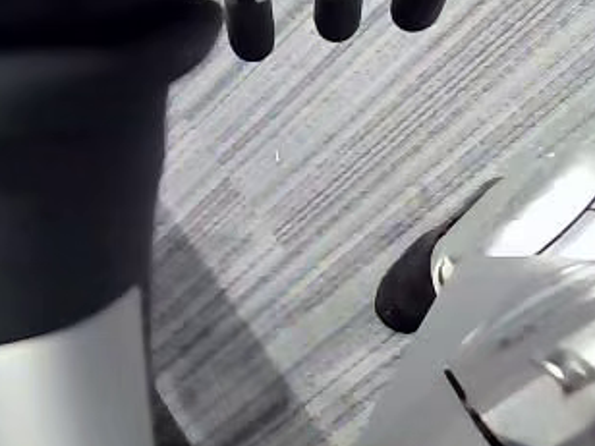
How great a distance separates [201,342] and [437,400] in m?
0.600

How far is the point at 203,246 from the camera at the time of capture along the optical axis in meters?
0.706

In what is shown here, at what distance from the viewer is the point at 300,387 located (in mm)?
673

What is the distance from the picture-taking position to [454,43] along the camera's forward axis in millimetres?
587

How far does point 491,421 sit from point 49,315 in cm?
9.2

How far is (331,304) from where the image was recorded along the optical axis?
65.5cm

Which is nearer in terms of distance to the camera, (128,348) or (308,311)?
(128,348)

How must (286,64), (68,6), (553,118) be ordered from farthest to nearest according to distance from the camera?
(286,64)
(553,118)
(68,6)

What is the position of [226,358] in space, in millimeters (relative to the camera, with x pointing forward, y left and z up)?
(703, 85, -159)

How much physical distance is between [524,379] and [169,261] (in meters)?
0.634

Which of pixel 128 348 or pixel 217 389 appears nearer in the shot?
pixel 128 348

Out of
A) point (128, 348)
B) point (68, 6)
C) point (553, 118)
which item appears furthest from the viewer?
point (553, 118)

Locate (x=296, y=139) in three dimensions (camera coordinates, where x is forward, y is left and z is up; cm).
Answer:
(65.7, 0.2, 9.5)

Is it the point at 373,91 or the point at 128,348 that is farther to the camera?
the point at 373,91

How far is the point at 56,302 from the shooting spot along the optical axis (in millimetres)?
64

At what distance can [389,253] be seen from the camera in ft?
2.065

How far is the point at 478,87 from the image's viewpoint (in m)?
0.582

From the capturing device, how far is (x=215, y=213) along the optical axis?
2.291ft

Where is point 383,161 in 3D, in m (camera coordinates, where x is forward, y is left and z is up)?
(0.623, -0.091, 0.067)

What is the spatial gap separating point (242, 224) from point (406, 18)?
1.682ft

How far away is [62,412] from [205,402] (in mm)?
679

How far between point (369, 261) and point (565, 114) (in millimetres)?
239

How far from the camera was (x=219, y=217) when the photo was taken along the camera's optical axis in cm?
69.6
